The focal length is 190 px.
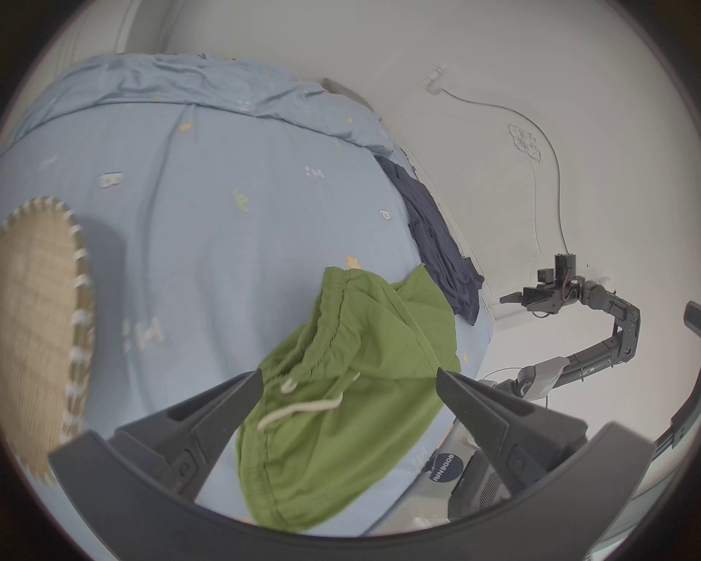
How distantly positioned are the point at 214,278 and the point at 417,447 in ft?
1.413

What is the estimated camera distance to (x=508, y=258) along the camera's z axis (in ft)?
2.321

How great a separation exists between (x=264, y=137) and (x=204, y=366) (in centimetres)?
46.8

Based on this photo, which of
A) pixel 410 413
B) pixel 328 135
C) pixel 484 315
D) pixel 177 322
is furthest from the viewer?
pixel 484 315

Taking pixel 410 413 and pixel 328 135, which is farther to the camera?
pixel 328 135

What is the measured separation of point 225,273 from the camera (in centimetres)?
21.3

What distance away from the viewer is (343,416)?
0.659 feet

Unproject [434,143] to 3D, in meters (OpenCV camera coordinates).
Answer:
(0.466, -0.763, 0.857)

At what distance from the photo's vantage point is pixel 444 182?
87.5cm

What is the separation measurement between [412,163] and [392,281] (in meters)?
0.944

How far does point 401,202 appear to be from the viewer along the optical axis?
625 mm

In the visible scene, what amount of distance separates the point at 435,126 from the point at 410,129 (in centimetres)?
17.1

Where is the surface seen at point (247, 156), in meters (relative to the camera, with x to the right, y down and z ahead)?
(-0.201, -0.242, 0.302)

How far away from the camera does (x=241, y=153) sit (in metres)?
0.297

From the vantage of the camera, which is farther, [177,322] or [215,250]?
[215,250]

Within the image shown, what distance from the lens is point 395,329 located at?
24.6 centimetres

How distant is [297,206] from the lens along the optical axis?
0.331 meters

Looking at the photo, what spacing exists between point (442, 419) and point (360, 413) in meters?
0.263

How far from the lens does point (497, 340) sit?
0.688m

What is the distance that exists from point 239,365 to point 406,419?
252 millimetres

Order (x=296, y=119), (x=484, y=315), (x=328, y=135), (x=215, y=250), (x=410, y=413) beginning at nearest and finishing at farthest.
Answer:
(x=215, y=250)
(x=410, y=413)
(x=296, y=119)
(x=328, y=135)
(x=484, y=315)

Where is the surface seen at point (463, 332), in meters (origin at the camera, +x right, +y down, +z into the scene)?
(0.354, 0.163, 0.531)

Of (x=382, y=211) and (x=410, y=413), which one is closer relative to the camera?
(x=410, y=413)
